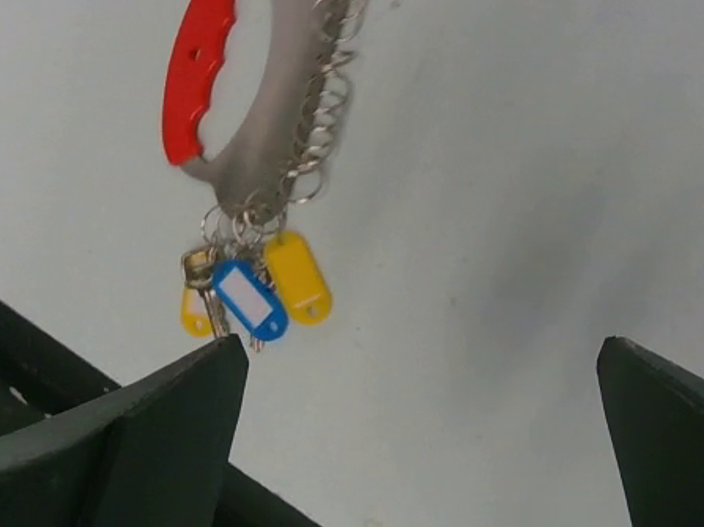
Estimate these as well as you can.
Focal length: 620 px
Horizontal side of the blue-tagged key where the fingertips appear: right
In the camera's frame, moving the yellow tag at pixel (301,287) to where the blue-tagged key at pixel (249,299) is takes 2.9 centimetres to the left, 0.7 centimetres down and 0.9 centimetres forward.
